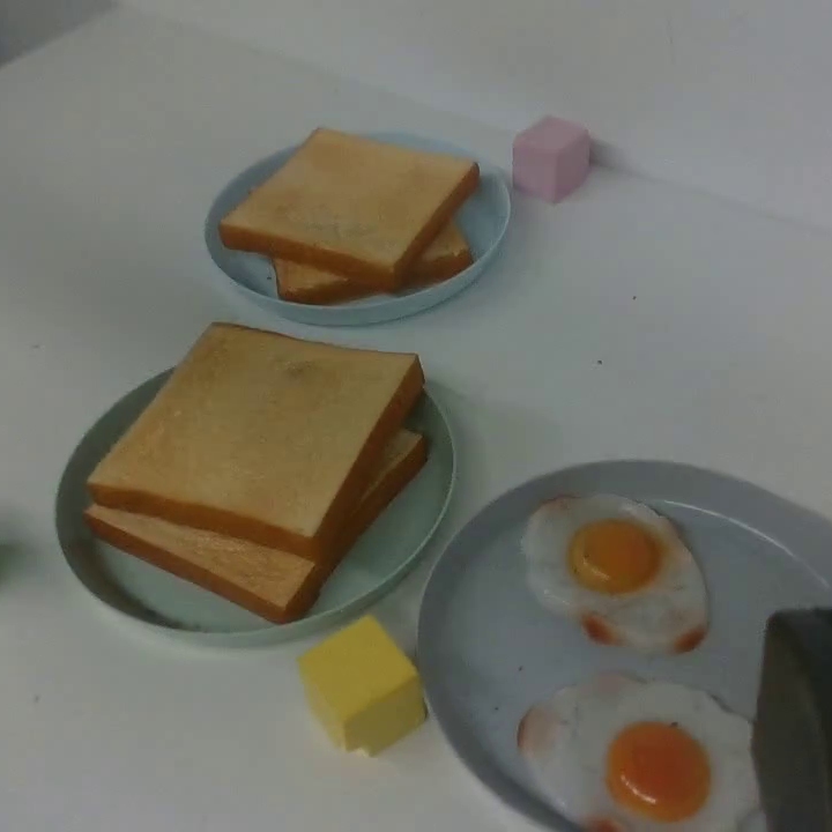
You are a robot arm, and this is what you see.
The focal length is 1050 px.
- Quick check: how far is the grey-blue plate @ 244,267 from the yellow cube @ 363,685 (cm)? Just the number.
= 31.7
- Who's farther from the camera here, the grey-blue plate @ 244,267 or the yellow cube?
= grey-blue plate
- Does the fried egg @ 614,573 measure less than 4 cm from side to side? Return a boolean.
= False
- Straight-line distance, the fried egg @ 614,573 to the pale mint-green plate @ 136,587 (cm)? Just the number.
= 21.0
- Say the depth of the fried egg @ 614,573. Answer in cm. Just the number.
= 44.0
